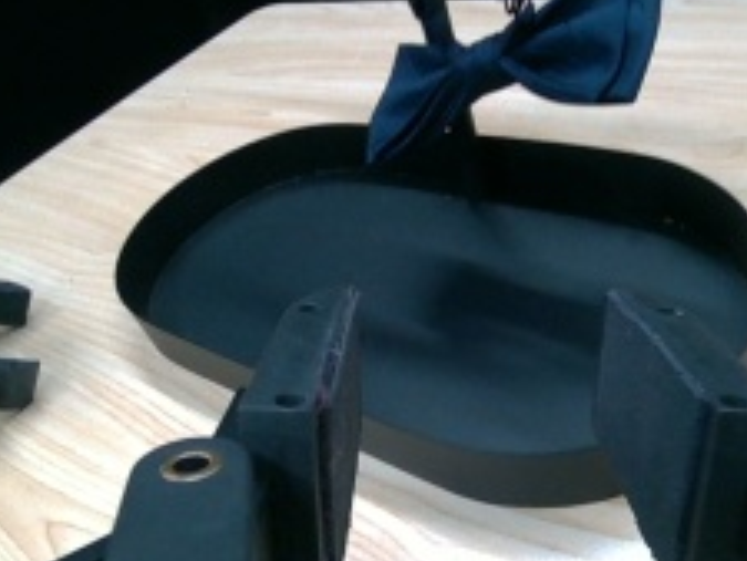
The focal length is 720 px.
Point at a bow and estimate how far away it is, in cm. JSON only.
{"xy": [569, 48], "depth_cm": 23.4}
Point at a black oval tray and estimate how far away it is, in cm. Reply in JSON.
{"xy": [483, 234], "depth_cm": 32.8}
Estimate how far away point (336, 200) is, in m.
0.384
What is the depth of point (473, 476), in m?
0.222
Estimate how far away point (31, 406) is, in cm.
32.9
